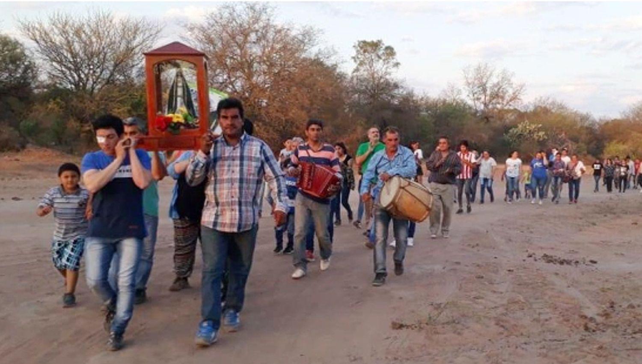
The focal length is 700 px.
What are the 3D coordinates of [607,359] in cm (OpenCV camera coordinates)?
(220, 136, 541)

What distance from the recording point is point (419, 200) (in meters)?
8.05

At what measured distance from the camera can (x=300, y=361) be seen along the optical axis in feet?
18.2

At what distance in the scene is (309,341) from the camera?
19.7 feet

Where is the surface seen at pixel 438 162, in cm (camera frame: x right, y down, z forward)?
(205, -34, 1231)

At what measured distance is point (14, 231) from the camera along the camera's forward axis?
12.2 metres

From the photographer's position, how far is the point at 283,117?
37125mm

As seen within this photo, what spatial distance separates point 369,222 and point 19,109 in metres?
29.8

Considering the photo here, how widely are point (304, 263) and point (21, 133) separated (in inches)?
1151

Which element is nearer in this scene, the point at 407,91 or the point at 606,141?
the point at 407,91

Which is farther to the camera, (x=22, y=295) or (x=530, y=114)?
(x=530, y=114)

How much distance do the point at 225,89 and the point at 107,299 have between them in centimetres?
3242

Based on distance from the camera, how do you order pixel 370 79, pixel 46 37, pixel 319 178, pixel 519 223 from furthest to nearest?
1. pixel 370 79
2. pixel 46 37
3. pixel 519 223
4. pixel 319 178

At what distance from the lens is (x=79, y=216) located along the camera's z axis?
6996mm

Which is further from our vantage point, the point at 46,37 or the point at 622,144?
the point at 622,144

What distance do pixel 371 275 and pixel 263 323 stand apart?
236 cm

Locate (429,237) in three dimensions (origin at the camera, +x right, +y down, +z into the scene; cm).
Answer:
(185, 95, 1208)

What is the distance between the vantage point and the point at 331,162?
28.3 ft

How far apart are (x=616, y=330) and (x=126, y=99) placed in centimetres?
3185

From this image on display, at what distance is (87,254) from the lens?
5789mm

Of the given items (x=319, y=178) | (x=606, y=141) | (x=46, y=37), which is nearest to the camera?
(x=319, y=178)

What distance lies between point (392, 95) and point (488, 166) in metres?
28.9

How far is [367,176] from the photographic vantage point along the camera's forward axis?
8.53m
